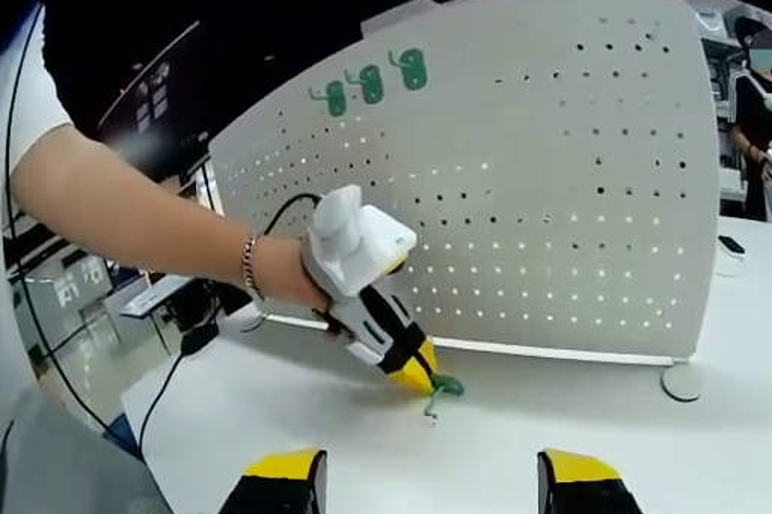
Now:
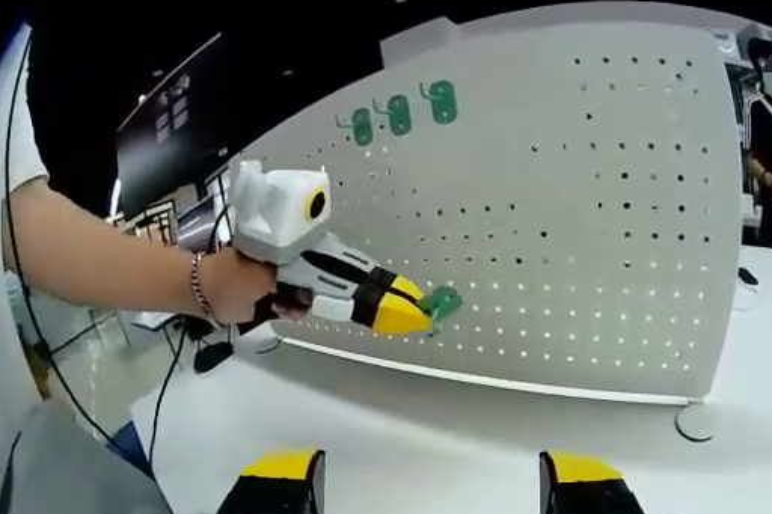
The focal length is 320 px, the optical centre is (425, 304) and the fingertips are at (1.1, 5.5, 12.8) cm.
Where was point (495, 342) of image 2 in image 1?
[472, 304]
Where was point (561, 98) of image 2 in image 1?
[533, 61]
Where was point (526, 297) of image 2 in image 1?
[501, 256]
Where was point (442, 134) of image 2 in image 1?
[414, 101]
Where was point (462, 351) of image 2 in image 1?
[440, 315]
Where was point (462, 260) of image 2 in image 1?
[436, 222]
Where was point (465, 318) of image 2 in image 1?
[441, 280]
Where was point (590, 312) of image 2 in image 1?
[567, 270]
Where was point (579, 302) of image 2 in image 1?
[556, 259]
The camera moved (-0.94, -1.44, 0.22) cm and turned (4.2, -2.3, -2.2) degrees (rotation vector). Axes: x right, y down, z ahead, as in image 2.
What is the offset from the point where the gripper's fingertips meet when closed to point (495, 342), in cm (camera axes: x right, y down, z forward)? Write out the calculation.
Same point in image 1: (472, 304)
Lens distortion: too large to triangulate
Depth: about 34.5 cm
Right of the camera: about 7.7 cm
Down from the camera: about 4.3 cm
From the fingertips = (right, down, depth) - fingertips = (7.7, 4.3, 34.5) - (1.1, 5.5, 12.8) = (6.6, -1.2, 21.7) cm
Is that point where the fingertips would close? no
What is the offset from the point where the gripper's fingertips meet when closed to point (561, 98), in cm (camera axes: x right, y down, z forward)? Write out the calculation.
Same point in image 1: (533, 61)
Lens distortion: too large to triangulate
Depth: about 21.0 cm
Right of the camera: about 11.4 cm
Down from the camera: about -17.3 cm
From the fingertips = (right, down, depth) - fingertips = (11.4, -17.3, 21.0) - (1.1, 5.5, 12.8) = (10.3, -22.8, 8.2) cm
Is that point where the fingertips would close? no
